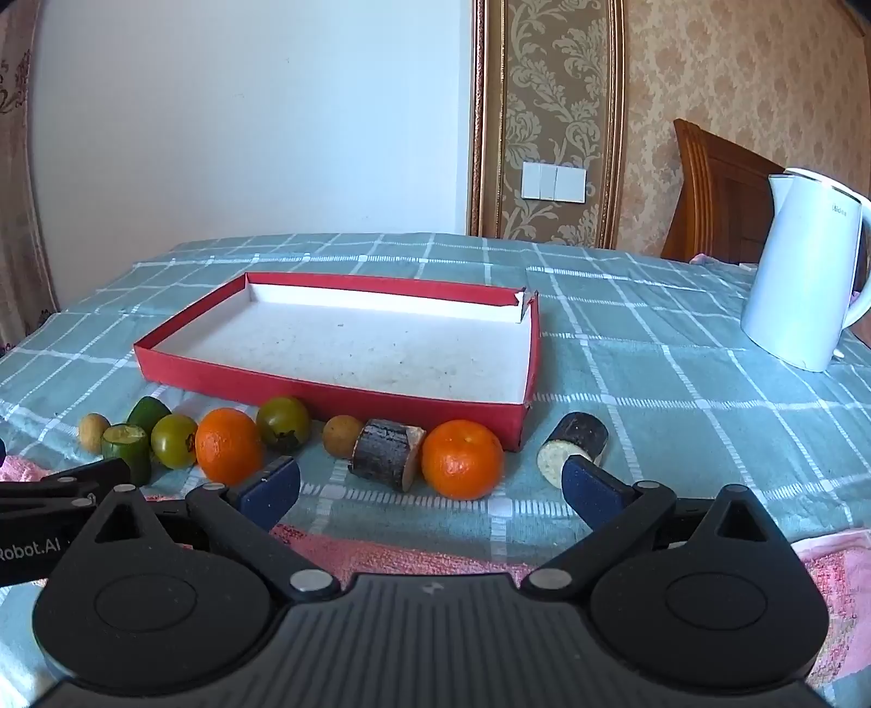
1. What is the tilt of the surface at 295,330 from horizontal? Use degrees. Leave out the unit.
0
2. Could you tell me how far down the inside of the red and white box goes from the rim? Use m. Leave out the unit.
0.033
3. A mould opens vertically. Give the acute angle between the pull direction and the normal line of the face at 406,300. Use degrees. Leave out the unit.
70
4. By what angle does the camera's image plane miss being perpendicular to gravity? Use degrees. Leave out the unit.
60
